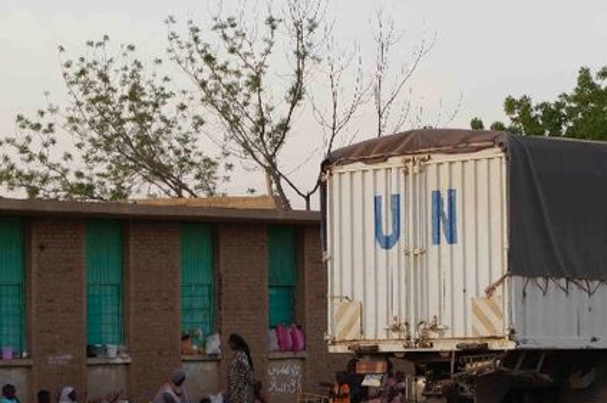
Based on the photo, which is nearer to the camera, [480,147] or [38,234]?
[480,147]

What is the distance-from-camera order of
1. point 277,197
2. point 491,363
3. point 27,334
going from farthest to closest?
point 277,197
point 27,334
point 491,363

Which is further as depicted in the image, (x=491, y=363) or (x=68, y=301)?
(x=68, y=301)

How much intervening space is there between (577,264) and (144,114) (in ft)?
116

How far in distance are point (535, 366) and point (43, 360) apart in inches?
437

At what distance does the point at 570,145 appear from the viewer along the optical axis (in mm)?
17456

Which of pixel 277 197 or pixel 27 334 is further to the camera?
pixel 277 197

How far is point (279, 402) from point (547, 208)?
13435 mm

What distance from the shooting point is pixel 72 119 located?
5243 centimetres

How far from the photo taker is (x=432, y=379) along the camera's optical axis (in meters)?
17.7

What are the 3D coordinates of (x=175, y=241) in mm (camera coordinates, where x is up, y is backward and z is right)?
(-648, -28614, -2051)

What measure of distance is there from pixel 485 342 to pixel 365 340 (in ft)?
5.44

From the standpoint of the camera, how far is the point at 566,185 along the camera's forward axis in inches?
686

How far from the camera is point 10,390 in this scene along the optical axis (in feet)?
77.6

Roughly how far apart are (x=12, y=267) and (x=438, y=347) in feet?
35.4

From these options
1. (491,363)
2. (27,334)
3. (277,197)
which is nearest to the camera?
(491,363)

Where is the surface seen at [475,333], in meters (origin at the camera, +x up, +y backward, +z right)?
(-1.27, -16.98, 1.66)

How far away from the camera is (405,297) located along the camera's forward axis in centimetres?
1769

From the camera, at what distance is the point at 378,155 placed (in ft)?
59.4

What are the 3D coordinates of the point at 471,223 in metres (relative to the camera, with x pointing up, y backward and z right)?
(-0.21, -17.24, 1.64)

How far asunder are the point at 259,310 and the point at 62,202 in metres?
4.84

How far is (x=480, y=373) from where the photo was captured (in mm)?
16953

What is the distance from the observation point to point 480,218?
17176 millimetres
